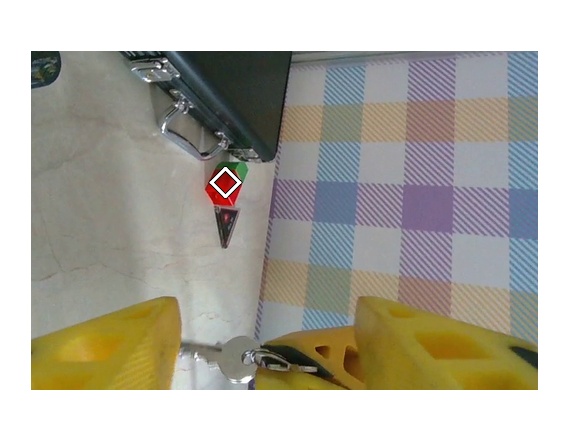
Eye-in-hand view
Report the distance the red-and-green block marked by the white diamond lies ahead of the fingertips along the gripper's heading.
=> Roughly 33.1 centimetres ahead of the tips.
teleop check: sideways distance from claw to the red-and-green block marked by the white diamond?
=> For the red-and-green block marked by the white diamond: 5.0 centimetres to the left.
